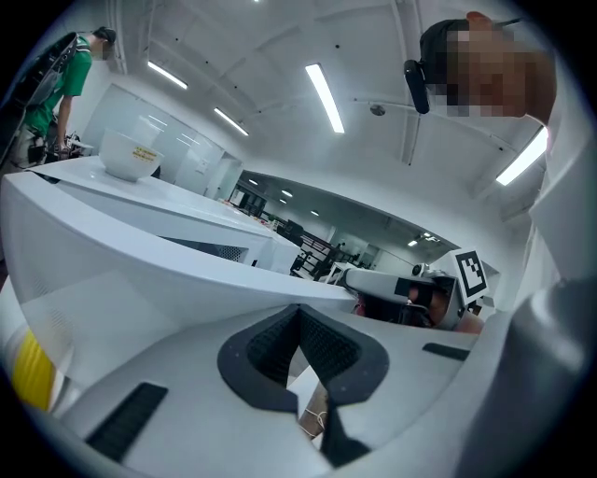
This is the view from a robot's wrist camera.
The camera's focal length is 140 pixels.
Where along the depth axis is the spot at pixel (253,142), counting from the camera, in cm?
The camera is 492.1 centimeters from the spot at pixel (253,142).

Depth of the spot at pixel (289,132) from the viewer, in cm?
About 382.2 centimeters.

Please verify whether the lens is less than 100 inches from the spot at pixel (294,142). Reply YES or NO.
NO

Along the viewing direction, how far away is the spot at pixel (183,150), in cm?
Somewhere near 325.4 centimeters.

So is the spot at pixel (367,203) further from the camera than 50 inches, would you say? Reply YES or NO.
YES

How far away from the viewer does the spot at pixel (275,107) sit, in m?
The depth is 3.046 meters.

